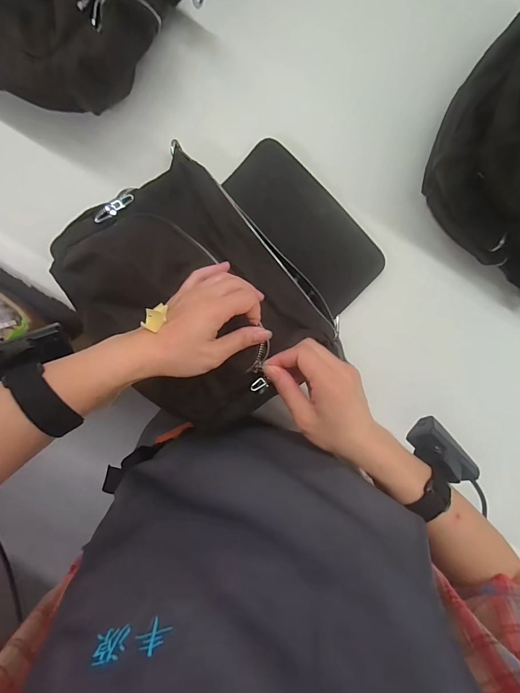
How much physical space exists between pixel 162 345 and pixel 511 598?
13.04 inches

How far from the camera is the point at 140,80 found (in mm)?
439

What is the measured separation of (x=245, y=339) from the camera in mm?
311

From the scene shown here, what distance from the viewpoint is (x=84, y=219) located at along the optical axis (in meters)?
0.369

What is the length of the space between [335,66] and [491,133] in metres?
0.242

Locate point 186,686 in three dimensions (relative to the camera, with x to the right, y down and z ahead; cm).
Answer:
(-3.4, 15.7, 14.6)

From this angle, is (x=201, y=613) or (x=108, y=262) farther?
(x=108, y=262)

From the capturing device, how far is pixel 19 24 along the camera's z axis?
358mm

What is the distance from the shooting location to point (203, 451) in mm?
343

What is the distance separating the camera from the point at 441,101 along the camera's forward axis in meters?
0.431

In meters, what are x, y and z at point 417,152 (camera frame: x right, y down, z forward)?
(0.203, -0.249, 0.442)

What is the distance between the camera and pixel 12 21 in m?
0.359

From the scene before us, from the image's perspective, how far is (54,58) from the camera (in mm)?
348

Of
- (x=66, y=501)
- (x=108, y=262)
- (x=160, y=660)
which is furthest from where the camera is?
(x=66, y=501)

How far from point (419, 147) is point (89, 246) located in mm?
420

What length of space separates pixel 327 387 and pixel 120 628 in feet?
0.682

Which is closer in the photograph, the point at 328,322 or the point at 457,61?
the point at 328,322

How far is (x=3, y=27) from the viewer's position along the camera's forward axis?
0.358 m

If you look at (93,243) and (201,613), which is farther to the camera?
(93,243)

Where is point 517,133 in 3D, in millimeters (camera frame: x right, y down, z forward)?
(234, -193, 313)

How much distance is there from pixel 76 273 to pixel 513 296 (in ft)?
1.765

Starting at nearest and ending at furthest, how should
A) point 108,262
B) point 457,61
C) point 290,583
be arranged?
point 290,583, point 108,262, point 457,61

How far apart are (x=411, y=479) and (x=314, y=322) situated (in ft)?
0.622
